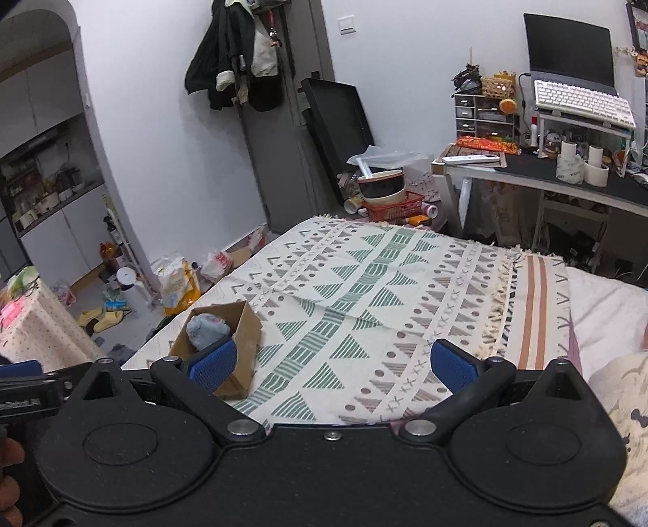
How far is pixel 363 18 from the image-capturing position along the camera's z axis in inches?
39.96

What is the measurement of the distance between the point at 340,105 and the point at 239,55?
0.616 meters

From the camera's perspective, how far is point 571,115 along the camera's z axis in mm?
623

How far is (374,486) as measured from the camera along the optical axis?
41mm

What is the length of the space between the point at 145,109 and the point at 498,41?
1.720 meters

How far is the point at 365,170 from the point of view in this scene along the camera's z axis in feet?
3.514

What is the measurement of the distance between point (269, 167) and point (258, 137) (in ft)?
0.728

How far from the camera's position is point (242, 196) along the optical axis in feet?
6.547

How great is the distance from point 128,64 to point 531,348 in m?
2.019

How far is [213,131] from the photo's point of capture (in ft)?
5.489

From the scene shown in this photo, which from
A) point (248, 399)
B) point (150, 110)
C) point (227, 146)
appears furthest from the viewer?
point (227, 146)

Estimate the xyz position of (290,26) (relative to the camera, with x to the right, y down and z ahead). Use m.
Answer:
(-0.221, -1.275, 1.219)

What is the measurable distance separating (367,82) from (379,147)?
327 millimetres

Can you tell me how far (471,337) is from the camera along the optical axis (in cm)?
55.7

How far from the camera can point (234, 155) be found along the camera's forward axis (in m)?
1.854

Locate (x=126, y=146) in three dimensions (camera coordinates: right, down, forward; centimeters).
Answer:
(-110.3, -64.3, 125.0)

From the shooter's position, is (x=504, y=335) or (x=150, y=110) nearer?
(x=504, y=335)

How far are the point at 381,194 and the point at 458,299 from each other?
1.578 ft

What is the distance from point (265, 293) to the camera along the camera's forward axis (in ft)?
2.665

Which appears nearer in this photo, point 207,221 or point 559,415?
point 559,415

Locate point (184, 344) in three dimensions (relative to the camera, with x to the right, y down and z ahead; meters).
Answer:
(-0.331, 0.173, 0.601)

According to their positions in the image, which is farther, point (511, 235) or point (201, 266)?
point (201, 266)

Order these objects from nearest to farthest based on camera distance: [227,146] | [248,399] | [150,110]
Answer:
[248,399] → [150,110] → [227,146]
